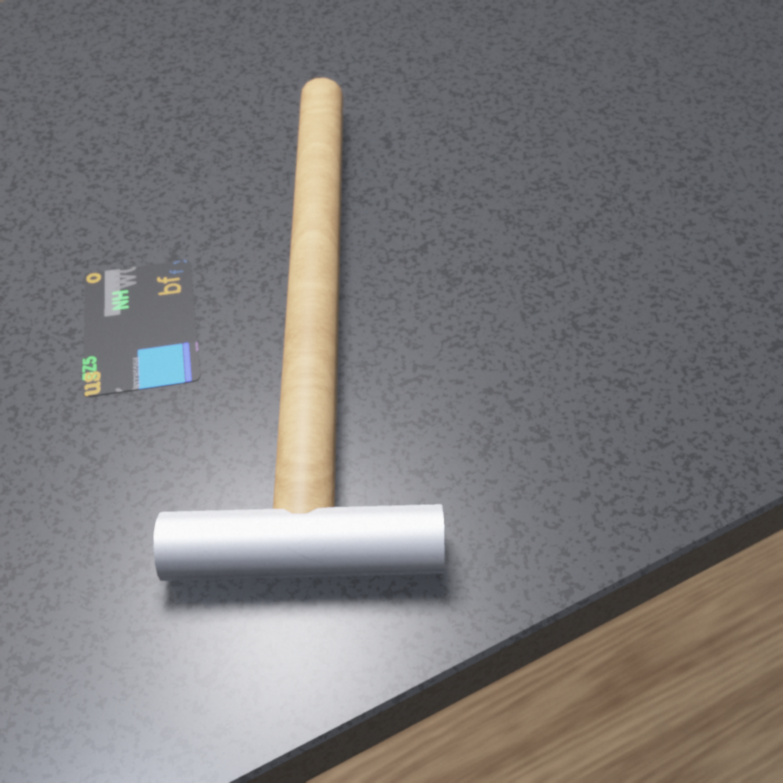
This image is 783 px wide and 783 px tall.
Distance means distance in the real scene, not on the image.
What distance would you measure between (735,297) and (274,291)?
0.229m

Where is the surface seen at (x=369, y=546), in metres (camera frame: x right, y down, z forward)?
(-0.008, 0.059, 0.393)

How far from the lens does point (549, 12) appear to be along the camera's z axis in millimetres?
700

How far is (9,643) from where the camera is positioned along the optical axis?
39.5 cm

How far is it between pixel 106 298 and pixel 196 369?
0.233ft

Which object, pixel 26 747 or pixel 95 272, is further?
pixel 95 272

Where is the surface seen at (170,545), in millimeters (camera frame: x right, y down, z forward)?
(-84, 58, 394)

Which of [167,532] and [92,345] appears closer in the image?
[167,532]

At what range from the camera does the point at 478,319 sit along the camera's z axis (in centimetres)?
50.6

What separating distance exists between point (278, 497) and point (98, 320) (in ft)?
0.522

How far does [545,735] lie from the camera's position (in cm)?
131.0

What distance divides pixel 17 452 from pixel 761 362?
34.0 centimetres

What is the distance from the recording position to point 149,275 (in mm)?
531

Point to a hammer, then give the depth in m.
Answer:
[306, 420], 0.432 m

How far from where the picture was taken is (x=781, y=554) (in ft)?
4.854

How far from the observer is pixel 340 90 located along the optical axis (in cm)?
60.8

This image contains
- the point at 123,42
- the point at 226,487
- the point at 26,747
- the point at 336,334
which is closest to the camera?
the point at 26,747

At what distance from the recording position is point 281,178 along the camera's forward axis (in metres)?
0.584
